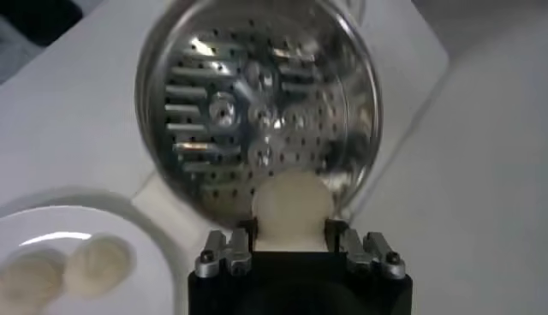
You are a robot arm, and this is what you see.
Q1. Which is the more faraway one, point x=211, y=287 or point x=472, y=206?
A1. point x=472, y=206

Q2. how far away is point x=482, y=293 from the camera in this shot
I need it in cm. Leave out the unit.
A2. 43.2

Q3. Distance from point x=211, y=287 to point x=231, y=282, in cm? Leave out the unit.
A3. 1.0

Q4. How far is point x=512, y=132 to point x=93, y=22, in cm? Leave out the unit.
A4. 80.5

